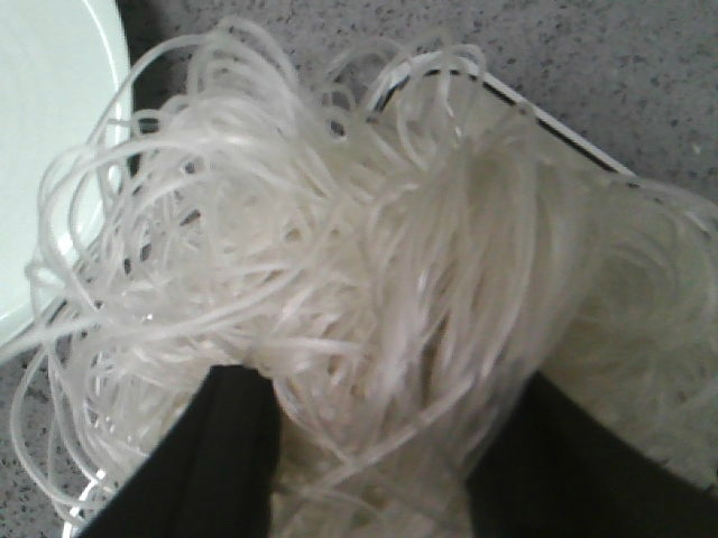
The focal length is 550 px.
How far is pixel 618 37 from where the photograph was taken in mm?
194

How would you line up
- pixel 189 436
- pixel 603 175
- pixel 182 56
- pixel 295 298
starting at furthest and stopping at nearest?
pixel 182 56 > pixel 603 175 > pixel 295 298 > pixel 189 436

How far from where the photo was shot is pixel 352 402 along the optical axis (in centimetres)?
9.2

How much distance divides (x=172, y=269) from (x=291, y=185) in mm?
36

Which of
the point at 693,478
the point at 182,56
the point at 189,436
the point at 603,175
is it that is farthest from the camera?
the point at 182,56

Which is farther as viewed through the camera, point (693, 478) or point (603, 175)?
point (603, 175)

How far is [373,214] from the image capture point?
0.097 meters

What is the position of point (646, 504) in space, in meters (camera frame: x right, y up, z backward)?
(0.034, -0.030, -0.066)

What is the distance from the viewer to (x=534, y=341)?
0.286 ft

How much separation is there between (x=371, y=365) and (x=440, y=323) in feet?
0.044

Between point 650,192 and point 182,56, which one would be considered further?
point 182,56

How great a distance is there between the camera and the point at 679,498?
0.219 feet

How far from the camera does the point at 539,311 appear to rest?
88 mm

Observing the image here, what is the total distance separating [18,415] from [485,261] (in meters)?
0.187

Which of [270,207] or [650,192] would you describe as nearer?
[270,207]

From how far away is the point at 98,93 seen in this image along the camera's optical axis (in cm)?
18.9

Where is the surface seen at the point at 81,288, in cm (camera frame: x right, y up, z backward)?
(-7.7, -0.9, -15.6)

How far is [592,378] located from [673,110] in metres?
0.126

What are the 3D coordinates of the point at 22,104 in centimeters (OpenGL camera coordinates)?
(-11.8, 5.4, -19.8)

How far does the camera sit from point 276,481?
95mm

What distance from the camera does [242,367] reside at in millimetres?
95

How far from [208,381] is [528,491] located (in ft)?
0.174

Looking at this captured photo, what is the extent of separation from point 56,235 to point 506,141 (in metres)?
0.161
